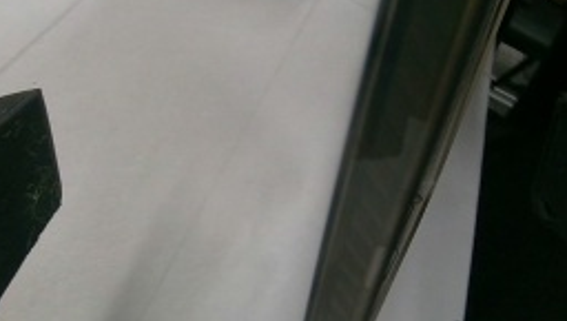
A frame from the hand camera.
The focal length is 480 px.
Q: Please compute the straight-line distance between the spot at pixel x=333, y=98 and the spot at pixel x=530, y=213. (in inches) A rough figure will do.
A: Straight line: 4 in.
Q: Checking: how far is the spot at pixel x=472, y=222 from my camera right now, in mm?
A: The depth is 218 mm.
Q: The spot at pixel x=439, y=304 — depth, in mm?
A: Approximately 190 mm.
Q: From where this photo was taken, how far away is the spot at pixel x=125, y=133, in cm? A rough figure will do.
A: 18 cm from the camera.
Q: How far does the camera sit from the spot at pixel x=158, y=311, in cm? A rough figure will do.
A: Approximately 15 cm.
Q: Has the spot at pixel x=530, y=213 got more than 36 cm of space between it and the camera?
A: No.
